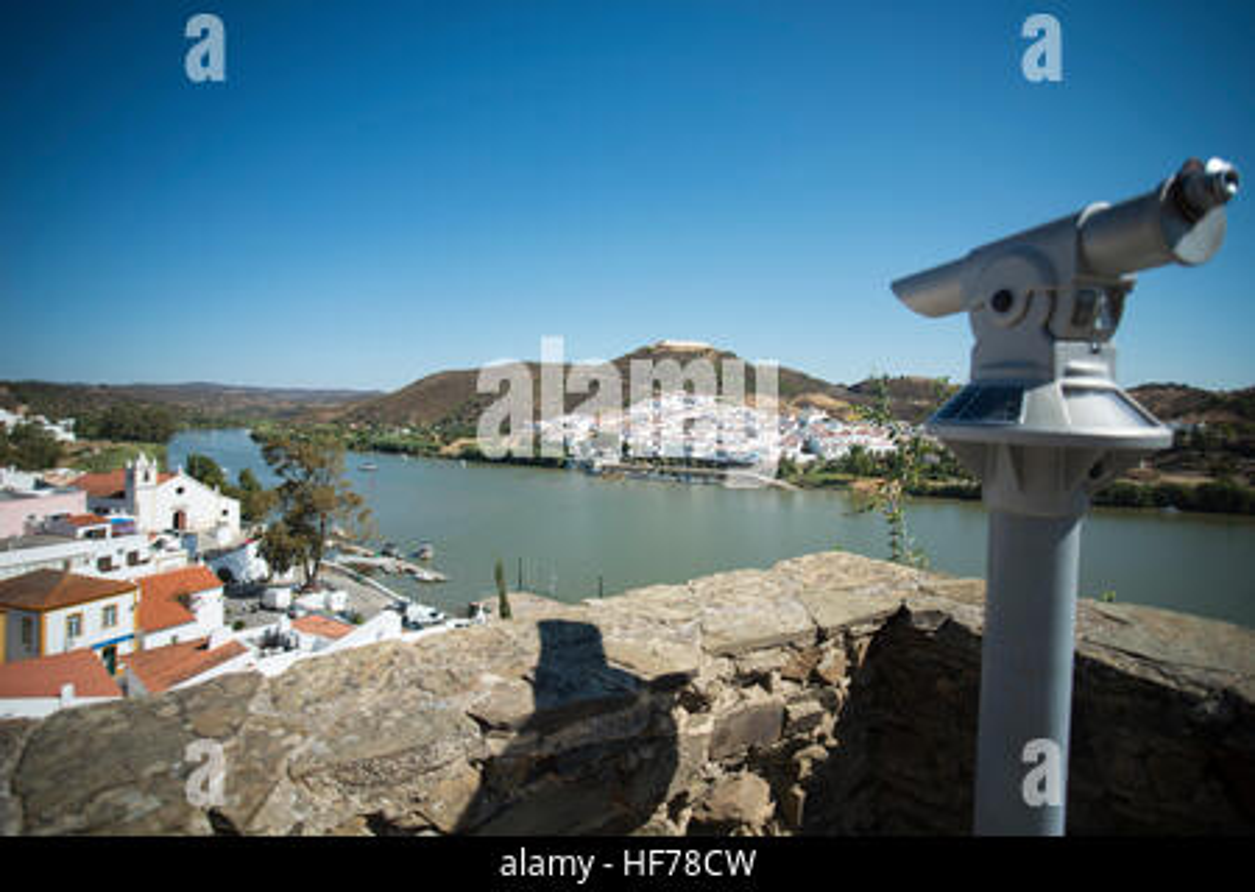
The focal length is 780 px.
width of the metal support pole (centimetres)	14.1
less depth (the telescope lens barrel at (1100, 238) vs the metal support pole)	telescope lens barrel
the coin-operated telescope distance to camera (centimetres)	119.1
